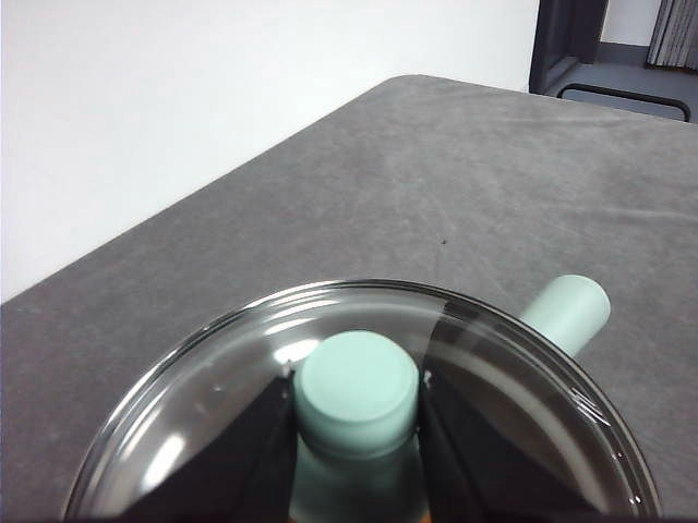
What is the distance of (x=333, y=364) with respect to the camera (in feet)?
0.379

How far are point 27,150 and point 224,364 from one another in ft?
1.192

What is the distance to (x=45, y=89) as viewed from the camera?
1.378ft

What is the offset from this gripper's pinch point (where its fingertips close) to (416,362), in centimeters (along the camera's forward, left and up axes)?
(5.9, -2.1, -0.7)

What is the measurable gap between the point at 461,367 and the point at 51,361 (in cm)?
34.9

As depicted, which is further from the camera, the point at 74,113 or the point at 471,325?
the point at 74,113

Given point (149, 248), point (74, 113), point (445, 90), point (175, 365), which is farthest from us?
point (445, 90)

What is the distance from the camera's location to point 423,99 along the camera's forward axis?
0.726 metres

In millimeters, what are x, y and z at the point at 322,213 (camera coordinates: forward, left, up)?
(520, 37, 52)

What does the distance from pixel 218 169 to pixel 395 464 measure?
535 millimetres

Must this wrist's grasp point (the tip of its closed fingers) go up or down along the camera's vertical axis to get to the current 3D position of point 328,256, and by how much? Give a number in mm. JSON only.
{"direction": "up", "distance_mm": 35}

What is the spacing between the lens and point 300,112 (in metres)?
0.671

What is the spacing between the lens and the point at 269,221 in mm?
514

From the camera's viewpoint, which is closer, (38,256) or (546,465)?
(546,465)

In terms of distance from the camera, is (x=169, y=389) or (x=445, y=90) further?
(x=445, y=90)

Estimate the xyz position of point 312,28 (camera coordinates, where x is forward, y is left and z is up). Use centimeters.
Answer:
(63.6, 5.7, 29.8)

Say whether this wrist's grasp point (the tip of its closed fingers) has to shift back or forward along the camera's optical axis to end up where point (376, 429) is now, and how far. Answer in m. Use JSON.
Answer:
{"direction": "back", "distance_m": 0.019}

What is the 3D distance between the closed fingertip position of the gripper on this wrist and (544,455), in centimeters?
7.0

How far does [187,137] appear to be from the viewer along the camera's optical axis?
1.786ft

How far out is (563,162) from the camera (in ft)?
1.844

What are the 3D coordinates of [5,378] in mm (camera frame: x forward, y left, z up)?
(377, 267, -89)

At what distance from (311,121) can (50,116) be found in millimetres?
338

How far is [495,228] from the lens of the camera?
1.572 feet

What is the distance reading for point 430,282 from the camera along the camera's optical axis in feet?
1.400

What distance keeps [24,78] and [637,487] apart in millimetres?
488

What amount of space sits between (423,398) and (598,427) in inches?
3.05

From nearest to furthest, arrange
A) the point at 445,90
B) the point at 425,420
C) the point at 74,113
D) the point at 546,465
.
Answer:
the point at 425,420 → the point at 546,465 → the point at 74,113 → the point at 445,90
